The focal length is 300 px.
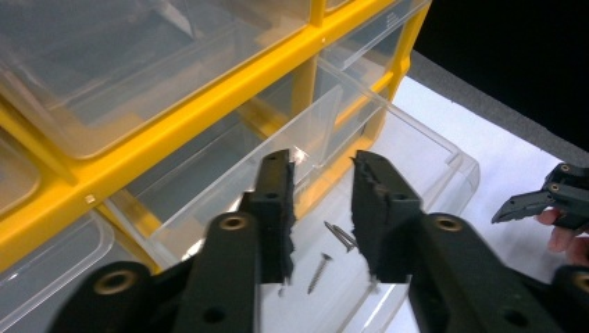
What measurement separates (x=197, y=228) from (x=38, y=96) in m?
0.072

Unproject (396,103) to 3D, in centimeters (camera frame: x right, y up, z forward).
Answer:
(14.4, 9.0, 42.5)

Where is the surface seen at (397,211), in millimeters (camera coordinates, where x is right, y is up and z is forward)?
(26, -11, 75)

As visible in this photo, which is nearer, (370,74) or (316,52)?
(316,52)

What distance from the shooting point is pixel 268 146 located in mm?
136

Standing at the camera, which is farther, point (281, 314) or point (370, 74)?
point (281, 314)

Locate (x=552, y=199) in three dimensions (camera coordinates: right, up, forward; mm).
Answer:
(195, -25, 227)

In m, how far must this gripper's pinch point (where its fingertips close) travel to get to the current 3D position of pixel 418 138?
0.062

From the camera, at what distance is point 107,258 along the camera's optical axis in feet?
0.438

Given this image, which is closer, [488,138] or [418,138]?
[418,138]

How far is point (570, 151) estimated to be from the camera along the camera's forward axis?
3.642 ft

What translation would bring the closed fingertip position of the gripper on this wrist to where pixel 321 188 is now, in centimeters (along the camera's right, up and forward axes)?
(1.9, -1.5, 20.8)

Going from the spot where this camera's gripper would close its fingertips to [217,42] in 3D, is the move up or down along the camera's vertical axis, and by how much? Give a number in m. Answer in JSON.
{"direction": "up", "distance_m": 0.053}

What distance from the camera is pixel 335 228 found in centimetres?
31.7

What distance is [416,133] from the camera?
5.65 inches

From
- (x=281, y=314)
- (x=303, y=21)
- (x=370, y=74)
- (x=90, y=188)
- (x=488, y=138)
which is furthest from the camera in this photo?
(x=488, y=138)

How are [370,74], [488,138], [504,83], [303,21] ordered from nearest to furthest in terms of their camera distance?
[303,21]
[370,74]
[488,138]
[504,83]

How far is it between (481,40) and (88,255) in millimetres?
1342

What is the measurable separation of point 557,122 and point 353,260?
4.052 feet

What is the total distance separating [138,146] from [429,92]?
430mm

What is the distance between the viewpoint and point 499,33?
1.042m

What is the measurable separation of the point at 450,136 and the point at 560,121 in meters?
1.043

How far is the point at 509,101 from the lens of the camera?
3.859 ft

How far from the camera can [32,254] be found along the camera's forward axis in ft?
0.310

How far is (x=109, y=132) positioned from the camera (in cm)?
9.7

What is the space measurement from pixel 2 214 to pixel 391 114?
5.94 inches

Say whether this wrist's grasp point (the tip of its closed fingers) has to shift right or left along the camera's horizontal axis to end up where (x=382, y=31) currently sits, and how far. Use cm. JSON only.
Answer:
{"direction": "right", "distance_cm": 4.4}
